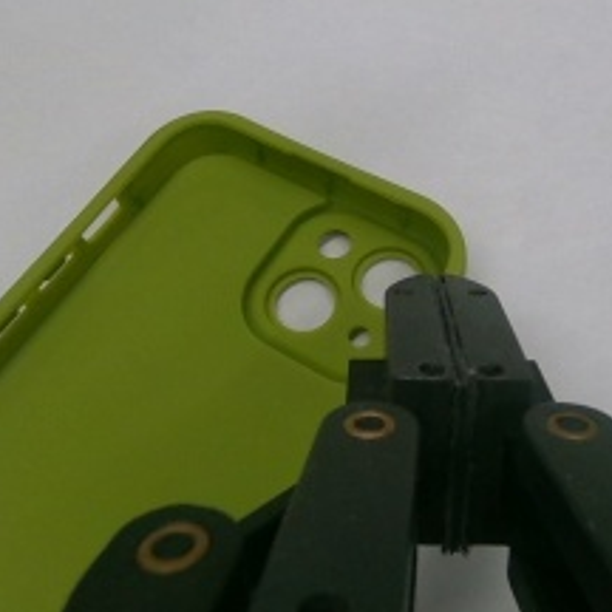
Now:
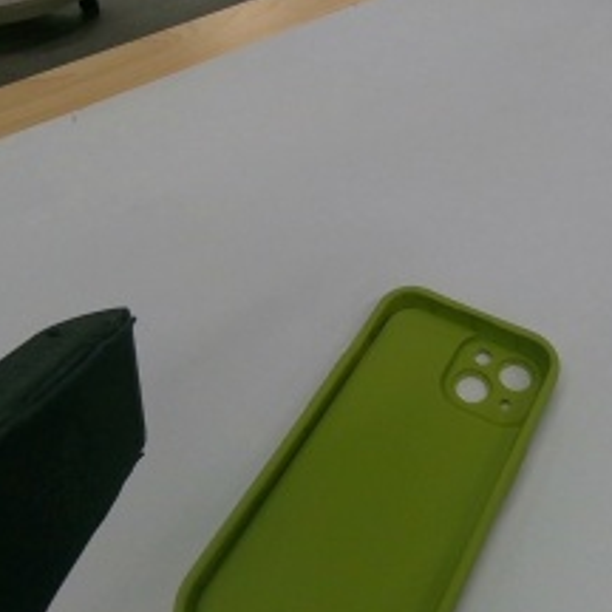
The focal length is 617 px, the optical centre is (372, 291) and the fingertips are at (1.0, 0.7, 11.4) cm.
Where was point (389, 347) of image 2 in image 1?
[166, 222]
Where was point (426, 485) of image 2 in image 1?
[192, 496]
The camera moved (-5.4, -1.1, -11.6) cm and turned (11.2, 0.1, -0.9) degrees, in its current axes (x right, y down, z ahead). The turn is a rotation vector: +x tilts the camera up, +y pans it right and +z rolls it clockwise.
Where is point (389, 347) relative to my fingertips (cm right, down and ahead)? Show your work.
Same point in image 1: (166, 222)
Lens distortion: small
Corrected for the turn = (166, 222) rotated by (-11.2, -0.1, 0.9) degrees = (166, 340)
Parallax in x = 166 - 389 = -223 px
Pixels from centre = 166 - 372 = -206 px
Depth = (focal length * move right - pixels from centre * move ahead) / parallax = (617 * (-5.4) - (-206) * (-11.6)) / (-223) = (-3331.8 - 2389.6) / (-223) = -5721.4 / (-223) = 25.7 cm
Right of the camera = (x - centre x) * depth / focal length = (389 - 372) * 25.7 / 617 = 0.7 cm
Down from the camera = (y - centre y) * depth / focal length = (347 - 291) * 25.7 / 617 = 2.3 cm
Offset = (right, down, depth) - fingertips = (0.7, 2.3, 25.7) - (1.0, 0.7, 11.4) = (-0.3, 1.6, 14.3) cm
Between the fingers? no
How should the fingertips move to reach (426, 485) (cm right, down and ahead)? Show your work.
Same point in image 1: (192, 496)
Lens distortion: small
Corrected for the turn = (192, 496) rotated by (-11.2, -0.1, 0.9) degrees = (170, 638)
Parallax in x = 170 - 426 = -256 px
Pixels from centre = 170 - 372 = -202 px
Depth = (focal length * move right - pixels from centre * move ahead) / parallax = (617 * (-5.4) - (-202) * (-11.6)) / (-256) = (-3331.8 - 2343.2) / (-256) = -5675 / (-256) = 22.2 cm
Right of the camera = (x - centre x) * depth / focal length = (426 - 372) * 22.2 / 617 = 1.9 cm
Down from the camera = (y - centre y) * depth / focal length = (485 - 291) * 22.2 / 617 = 7.0 cm
Offset = (right, down, depth) - fingertips = (1.9, 7.0, 22.2) - (1.0, 0.7, 11.4) = (0.9, 6.3, 10.8) cm
Between the fingers? no
